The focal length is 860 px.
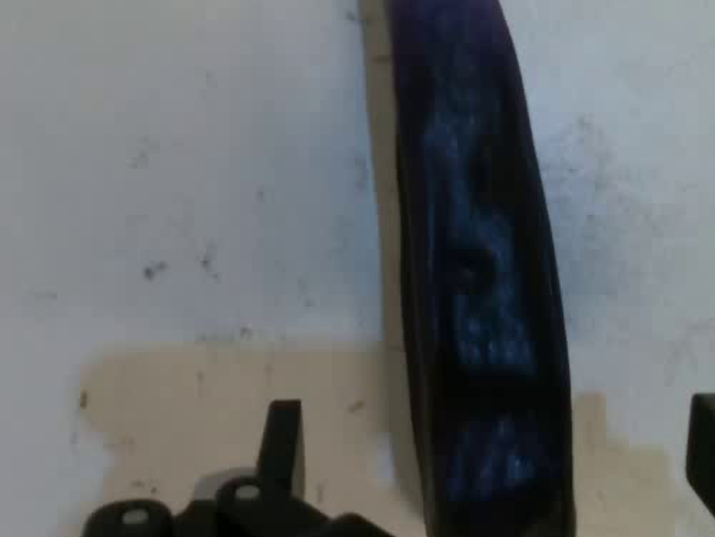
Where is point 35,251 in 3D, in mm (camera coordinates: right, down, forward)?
(-89, -5, 238)

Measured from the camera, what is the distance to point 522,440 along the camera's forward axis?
191mm

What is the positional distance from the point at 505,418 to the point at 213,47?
12.7 cm

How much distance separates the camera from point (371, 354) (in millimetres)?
239

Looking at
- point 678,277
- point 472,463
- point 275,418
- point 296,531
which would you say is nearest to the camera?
point 296,531

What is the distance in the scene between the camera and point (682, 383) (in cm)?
23.9

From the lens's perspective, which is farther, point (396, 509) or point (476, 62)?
point (396, 509)

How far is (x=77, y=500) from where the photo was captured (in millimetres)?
240

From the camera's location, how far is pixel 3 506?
0.240 metres

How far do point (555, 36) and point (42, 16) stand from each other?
0.140 meters

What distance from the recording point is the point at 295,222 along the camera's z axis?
9.38 inches

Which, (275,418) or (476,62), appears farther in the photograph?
(476,62)

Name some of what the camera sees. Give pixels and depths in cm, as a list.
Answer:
- scuffed table (89, 143): 23.8 cm

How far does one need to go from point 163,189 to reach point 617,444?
142 millimetres

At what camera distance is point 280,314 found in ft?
0.783

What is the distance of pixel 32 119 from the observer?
237 millimetres

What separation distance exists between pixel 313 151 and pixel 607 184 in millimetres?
80

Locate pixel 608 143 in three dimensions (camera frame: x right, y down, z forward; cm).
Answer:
(6.8, -3.4, 23.7)
